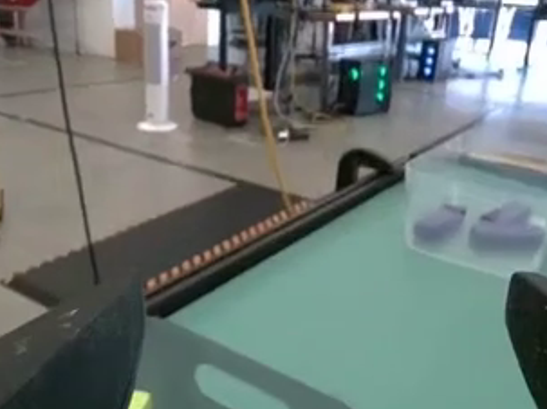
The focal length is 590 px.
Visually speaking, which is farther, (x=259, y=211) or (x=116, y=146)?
(x=116, y=146)

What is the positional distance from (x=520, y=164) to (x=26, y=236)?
7.661ft

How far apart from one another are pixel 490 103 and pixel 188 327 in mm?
5137

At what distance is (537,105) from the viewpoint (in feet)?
16.727

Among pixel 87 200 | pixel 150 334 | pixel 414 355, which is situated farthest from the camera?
pixel 87 200

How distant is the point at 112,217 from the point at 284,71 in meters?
2.317

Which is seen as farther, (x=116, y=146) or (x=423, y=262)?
(x=116, y=146)

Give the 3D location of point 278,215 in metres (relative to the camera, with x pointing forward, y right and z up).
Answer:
(2.888, 0.026, -0.054)

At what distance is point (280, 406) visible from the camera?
26.1cm

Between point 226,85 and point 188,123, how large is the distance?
414 mm

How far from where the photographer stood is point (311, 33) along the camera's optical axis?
488.7 cm

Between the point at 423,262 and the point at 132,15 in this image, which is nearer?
the point at 423,262

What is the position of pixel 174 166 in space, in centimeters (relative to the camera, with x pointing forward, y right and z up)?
(346.3, -58.7, 22.3)

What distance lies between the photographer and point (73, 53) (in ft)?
20.468

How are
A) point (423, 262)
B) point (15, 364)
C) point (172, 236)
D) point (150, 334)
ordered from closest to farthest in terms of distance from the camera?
1. point (15, 364)
2. point (150, 334)
3. point (423, 262)
4. point (172, 236)

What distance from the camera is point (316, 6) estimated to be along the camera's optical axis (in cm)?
466.8

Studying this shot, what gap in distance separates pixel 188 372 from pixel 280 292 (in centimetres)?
20.4

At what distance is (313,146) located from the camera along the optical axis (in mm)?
3960

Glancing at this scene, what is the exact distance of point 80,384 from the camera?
0.260ft

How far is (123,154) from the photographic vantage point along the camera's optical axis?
11.957 feet

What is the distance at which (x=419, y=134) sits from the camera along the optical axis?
4411mm

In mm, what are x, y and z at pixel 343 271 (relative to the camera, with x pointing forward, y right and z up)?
(519, 62, -59)

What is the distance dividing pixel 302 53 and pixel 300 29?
0.202 metres
